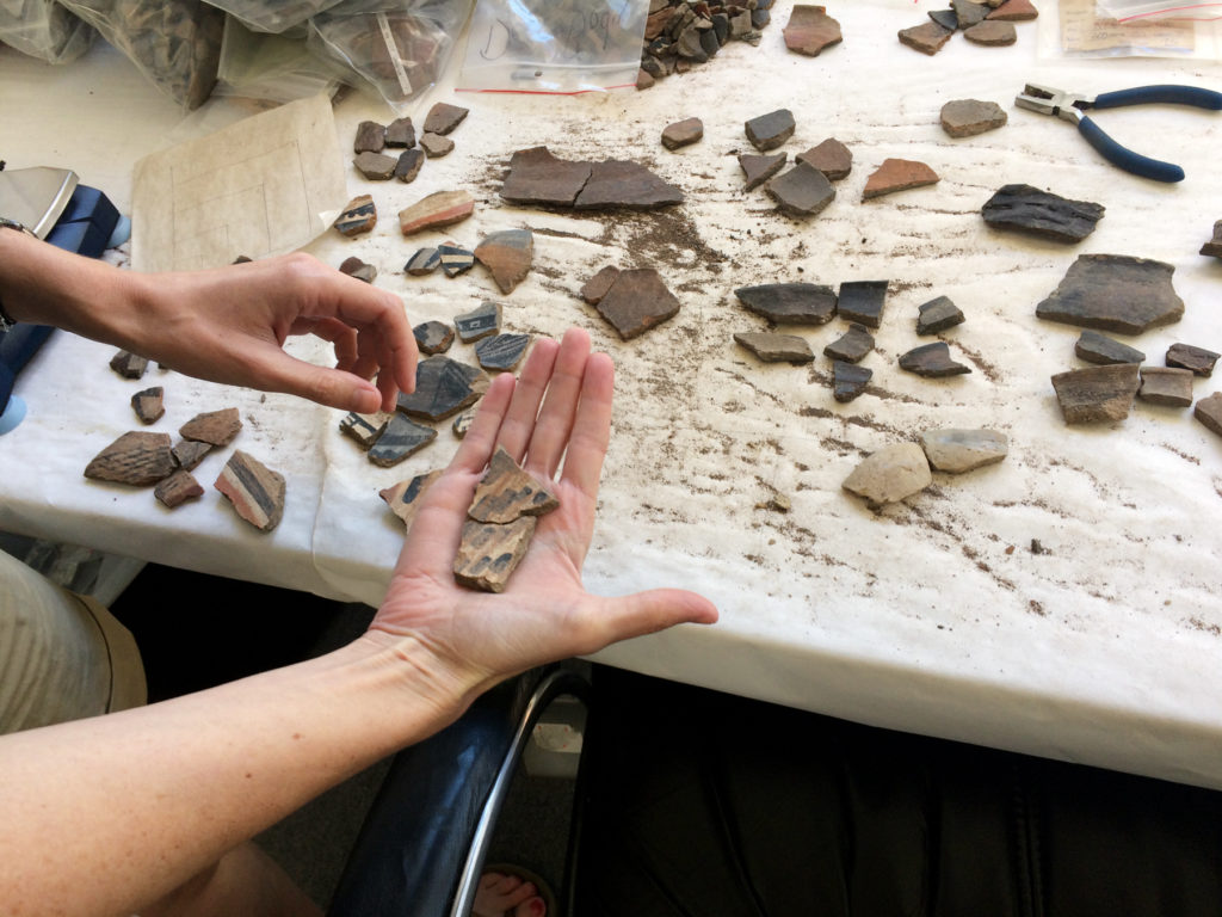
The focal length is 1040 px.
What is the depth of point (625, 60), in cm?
83.7
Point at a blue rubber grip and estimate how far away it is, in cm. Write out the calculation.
Location: (1128, 155)
Edge pixels: (1078, 129), (1182, 180)
Size in pixels = √((1182 − 1078)² + (180 − 129)²) = 116 px
Real size ≈ 7.8 cm
Depth = focal length × real size / size in pixels = 1040 × 7.8 / 116 = 69.9 cm
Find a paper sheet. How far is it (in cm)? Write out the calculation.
Location: (240, 191)
Edge pixels: (133, 240), (335, 147)
Size in pixels = √((335 − 133)² + (240 − 147)²) = 222 px
Real size ≈ 16.9 cm
Depth = focal length × real size / size in pixels = 1040 × 16.9 / 222 = 79.2 cm
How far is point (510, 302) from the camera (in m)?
0.688
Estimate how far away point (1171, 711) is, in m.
0.481
